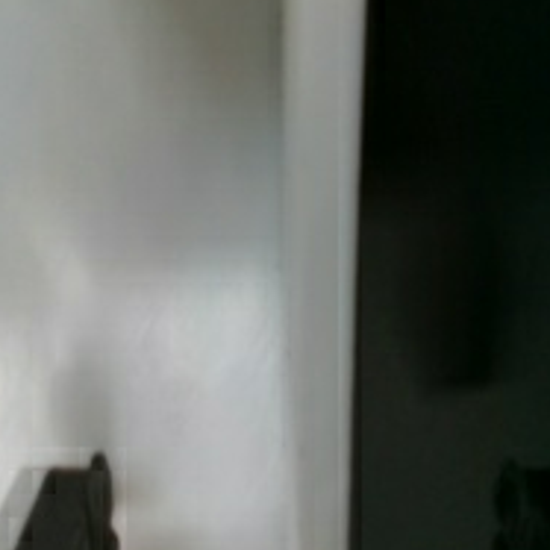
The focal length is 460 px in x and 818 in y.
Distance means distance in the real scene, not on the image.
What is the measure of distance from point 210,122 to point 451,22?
41mm

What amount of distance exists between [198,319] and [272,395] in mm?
17

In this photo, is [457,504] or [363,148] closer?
[363,148]

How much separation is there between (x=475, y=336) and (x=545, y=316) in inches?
0.56

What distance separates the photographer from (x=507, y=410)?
0.318 feet

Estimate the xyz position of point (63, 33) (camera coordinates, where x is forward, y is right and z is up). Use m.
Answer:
(0.070, -0.032, 0.021)

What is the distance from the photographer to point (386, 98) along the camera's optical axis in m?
0.079

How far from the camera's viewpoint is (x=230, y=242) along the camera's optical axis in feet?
0.267

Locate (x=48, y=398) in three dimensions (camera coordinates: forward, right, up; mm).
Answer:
(86, -42, -13)

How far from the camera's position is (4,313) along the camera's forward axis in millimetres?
81

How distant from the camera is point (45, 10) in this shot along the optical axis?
0.069 m

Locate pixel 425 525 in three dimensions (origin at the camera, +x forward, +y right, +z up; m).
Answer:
(0.103, 0.033, -0.031)

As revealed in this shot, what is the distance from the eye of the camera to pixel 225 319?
85 millimetres

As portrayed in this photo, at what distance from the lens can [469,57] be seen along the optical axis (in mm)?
78

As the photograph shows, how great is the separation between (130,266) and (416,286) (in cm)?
5.2

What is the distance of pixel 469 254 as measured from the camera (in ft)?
0.287

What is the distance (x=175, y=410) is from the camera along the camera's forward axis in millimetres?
89

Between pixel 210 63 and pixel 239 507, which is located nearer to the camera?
pixel 210 63

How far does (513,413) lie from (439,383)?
0.017m

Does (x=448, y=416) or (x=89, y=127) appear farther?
(x=448, y=416)
